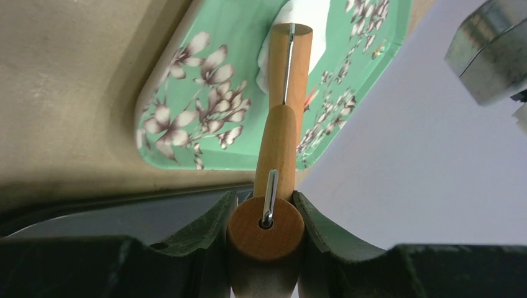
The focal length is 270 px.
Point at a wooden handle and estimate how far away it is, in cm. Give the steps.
Pixel: (277, 158)
Opposite edges: (260, 149), (295, 154)
Span in pixels = sqrt((295 - 260)^2 + (154 - 149)^2) = 35 px
Actual span ≈ 2.3 cm
Distance = focal length * actual span / span in pixels = 270 * 2.3 / 35 = 17.7 cm
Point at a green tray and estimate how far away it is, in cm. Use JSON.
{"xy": [192, 136], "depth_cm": 21.7}
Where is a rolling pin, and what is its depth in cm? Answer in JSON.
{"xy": [266, 223], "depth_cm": 9.7}
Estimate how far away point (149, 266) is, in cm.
4.4
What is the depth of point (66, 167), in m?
0.147
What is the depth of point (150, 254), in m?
0.041
